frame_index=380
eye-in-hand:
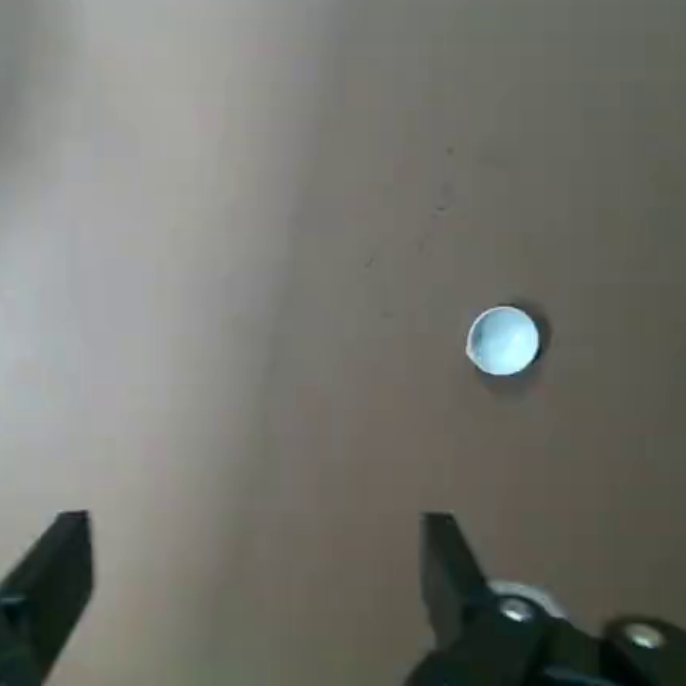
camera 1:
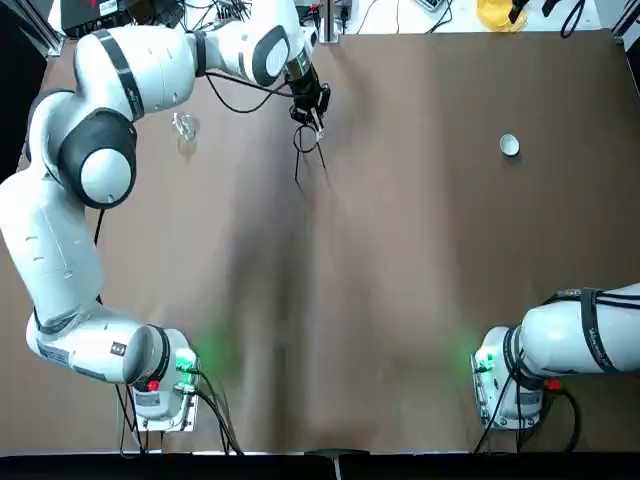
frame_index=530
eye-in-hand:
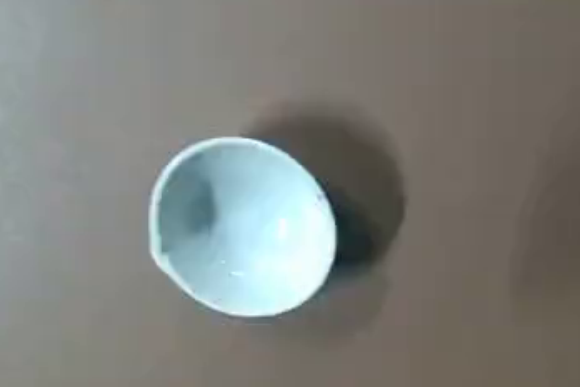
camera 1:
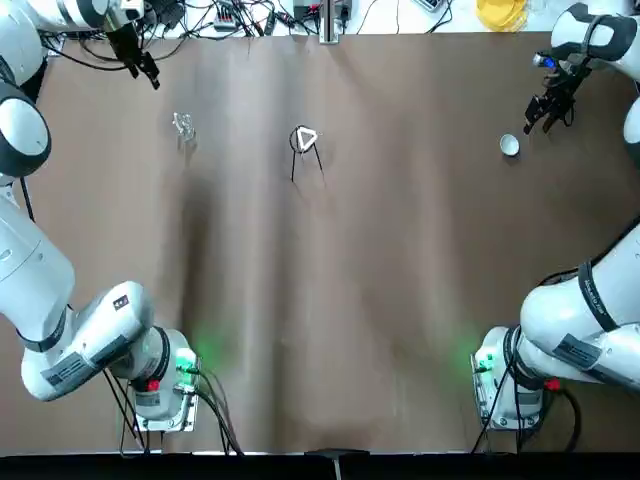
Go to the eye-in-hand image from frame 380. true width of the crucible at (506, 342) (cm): 6.6
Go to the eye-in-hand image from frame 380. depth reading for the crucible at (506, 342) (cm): 59.4
